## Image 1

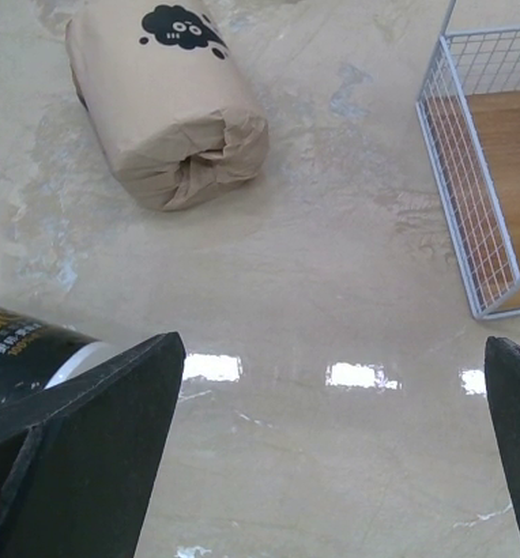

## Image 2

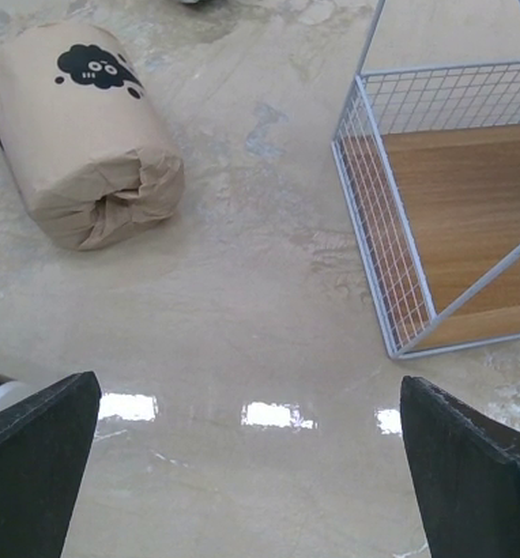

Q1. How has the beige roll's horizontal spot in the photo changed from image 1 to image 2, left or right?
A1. left

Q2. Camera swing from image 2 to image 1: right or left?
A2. left

